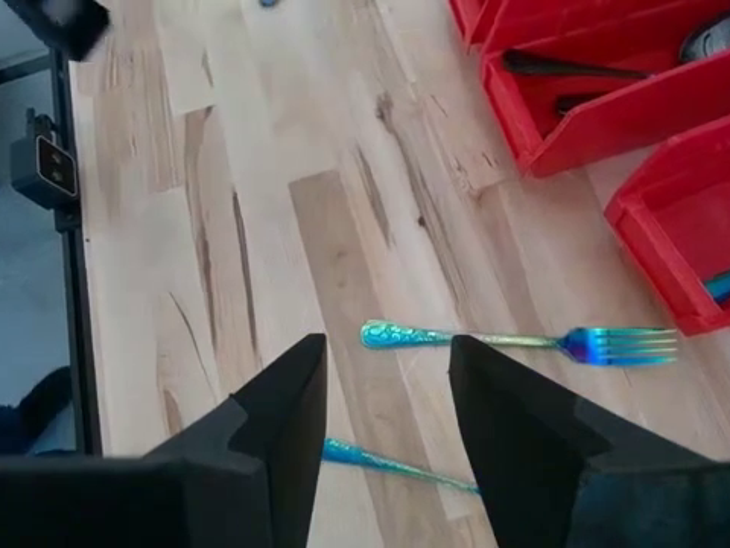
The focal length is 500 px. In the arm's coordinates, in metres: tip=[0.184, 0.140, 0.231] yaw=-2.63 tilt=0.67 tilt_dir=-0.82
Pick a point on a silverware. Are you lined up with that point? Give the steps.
Silverware: at (624, 347)
Where the gripper would land if it went straight down: (426, 399)
Error right in the picture ≈ 0.132 m
Error up in the picture ≈ 0.033 m
Picture right, in the arm's axes = (cos(yaw), sin(yaw)) = (cos(-2.63), sin(-2.63)) = (-0.872, -0.490)
Picture up, in the arm's axes = (-sin(yaw), cos(yaw)) = (0.490, -0.872)
Move = error right × picture right + error up × picture up = 0.132 × (-0.872, -0.490) + 0.033 × (0.490, -0.872) = (-0.099, -0.093) m
Target = tip + move = (0.184, 0.140) + (-0.099, -0.093) = (0.085, 0.047) m
Distance to move = √((-0.099)² + (-0.093)²) = 0.136 m
Lined up (within 0.02 m)? 0.136 ≥ 0.02, so no
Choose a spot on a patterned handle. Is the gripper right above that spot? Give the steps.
Patterned handle: at (384, 334)
Where the gripper would land if it went straight down: (426, 399)
Error right in the picture ≈ -0.029 m
Error up in the picture ≈ 0.046 m
Picture right, in the arm's axes = (cos(yaw), sin(yaw)) = (cos(-2.63), sin(-2.63)) = (-0.872, -0.490)
Picture up, in the arm's axes = (-sin(yaw), cos(yaw)) = (0.490, -0.872)
Move = error right × picture right + error up × picture up = -0.029 × (-0.872, -0.490) + 0.046 × (0.490, -0.872) = (0.048, -0.026) m
Target = tip + move = (0.184, 0.140) + (0.048, -0.026) = (0.232, 0.114) m
Distance to move = √(0.048² + (-0.026)²) = 0.055 m
Lined up (within 0.02 m)? 0.055 ≥ 0.02, so no
